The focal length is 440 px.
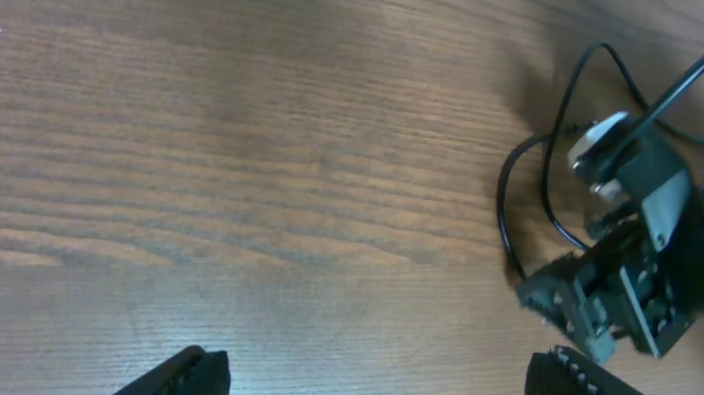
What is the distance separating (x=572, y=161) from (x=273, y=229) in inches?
7.70

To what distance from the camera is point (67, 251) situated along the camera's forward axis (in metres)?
0.272

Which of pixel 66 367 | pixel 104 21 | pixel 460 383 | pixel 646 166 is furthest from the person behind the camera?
pixel 460 383

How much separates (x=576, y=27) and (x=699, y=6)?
0.152m

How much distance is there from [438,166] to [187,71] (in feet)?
0.604

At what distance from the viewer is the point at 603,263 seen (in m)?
0.241

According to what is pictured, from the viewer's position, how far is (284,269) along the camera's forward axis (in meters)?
0.300

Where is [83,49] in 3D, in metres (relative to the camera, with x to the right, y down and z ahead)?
(-0.163, -0.090, 0.283)

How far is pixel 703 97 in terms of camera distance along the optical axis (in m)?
0.403

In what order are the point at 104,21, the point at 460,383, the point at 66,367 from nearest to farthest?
the point at 66,367 → the point at 104,21 → the point at 460,383

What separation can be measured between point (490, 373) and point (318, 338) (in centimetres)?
13.8

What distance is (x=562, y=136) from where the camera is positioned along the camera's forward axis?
36.1cm

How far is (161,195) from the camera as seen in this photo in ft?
0.939

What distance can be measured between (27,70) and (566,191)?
38.5 centimetres

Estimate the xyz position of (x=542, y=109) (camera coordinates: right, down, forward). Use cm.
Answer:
(15.7, -7.2, 35.8)

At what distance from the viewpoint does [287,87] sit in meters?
0.310

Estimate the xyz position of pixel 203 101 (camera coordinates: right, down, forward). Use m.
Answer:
(-0.095, -0.062, 0.297)

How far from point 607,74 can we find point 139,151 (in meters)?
0.376

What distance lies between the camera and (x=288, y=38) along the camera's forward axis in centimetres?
31.3

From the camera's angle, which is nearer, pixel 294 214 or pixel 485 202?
pixel 294 214

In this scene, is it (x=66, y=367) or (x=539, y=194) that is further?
(x=539, y=194)

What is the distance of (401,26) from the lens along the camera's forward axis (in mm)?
334
